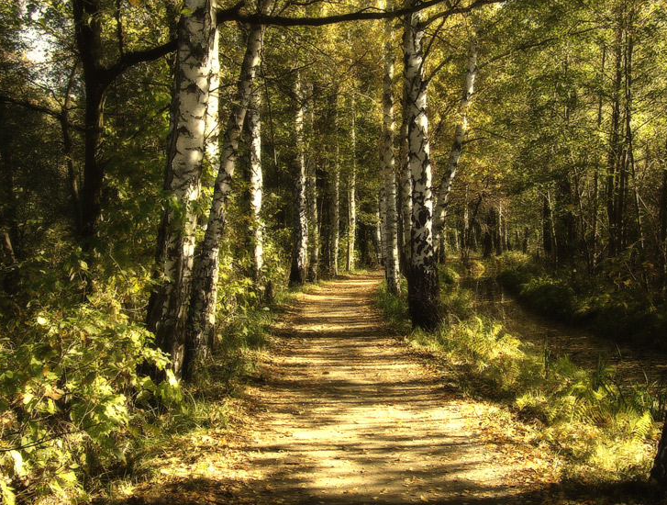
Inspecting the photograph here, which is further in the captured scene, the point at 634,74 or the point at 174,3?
the point at 634,74

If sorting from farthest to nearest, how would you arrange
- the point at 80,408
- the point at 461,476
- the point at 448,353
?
the point at 448,353 → the point at 461,476 → the point at 80,408

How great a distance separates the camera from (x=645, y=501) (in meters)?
3.82

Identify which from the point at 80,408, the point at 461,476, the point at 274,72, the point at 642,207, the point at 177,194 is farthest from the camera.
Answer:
the point at 642,207

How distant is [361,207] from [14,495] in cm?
3736

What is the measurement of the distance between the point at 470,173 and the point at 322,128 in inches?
315

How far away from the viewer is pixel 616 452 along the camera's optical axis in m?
4.55

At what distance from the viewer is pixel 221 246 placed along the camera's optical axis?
9218 millimetres

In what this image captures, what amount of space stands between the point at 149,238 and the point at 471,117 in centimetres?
1396

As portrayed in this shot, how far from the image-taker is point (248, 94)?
871cm

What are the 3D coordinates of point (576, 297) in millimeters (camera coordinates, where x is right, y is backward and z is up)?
(7809, -14769, -1426)

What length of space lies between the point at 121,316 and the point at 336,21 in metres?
4.12

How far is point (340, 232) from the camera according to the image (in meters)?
35.3

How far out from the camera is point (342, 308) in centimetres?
1437

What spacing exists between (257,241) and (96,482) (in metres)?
7.28

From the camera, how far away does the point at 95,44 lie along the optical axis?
6678mm

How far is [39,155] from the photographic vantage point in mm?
14587

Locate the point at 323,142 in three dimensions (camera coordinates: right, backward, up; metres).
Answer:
(-0.35, -17.37, 4.06)

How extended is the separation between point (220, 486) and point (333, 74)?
882cm

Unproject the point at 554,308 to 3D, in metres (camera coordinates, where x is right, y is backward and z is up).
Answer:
(7.38, -15.41, -1.85)

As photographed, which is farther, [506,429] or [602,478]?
[506,429]

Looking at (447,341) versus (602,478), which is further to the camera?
(447,341)

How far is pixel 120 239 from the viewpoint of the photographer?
5162mm
